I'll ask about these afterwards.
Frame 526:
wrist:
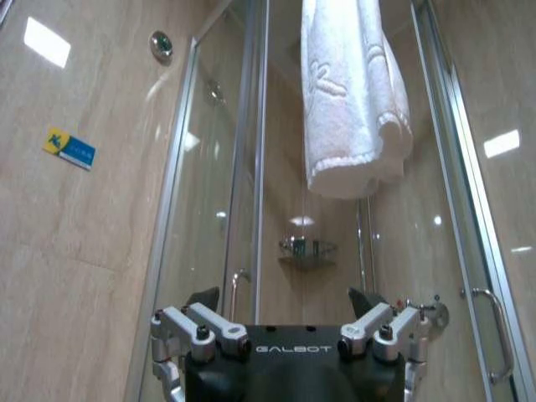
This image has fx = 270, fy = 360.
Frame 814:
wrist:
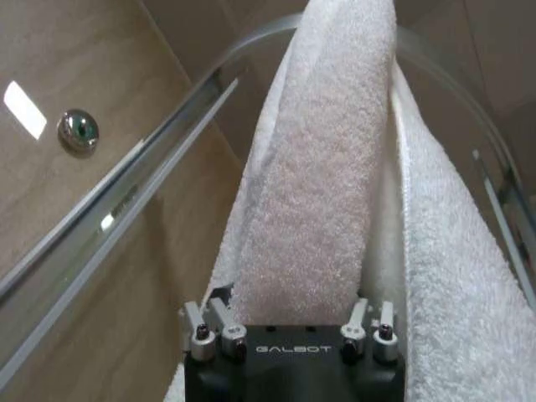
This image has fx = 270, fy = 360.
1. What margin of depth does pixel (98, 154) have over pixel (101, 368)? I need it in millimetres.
117 millimetres
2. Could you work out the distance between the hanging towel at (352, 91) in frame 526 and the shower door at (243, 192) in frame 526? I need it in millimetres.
309 millimetres
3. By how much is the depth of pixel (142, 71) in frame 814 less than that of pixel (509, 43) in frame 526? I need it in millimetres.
146 millimetres
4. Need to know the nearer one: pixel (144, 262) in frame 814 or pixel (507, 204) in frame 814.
pixel (507, 204) in frame 814
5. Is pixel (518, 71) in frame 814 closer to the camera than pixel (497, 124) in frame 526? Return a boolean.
true
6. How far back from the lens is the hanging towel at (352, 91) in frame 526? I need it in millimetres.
558 millimetres
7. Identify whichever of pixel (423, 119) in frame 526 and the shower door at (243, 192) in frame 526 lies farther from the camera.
pixel (423, 119) in frame 526
